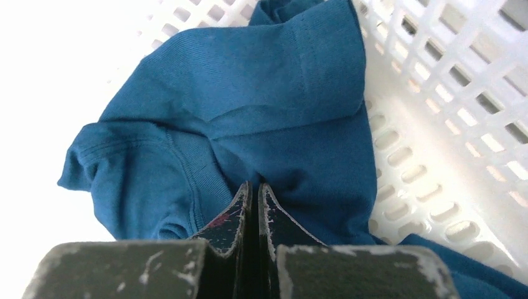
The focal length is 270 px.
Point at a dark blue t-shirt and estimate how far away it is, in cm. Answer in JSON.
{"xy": [249, 106], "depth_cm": 13.0}
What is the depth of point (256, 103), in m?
0.127
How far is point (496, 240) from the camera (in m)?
0.105
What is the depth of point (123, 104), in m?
0.147
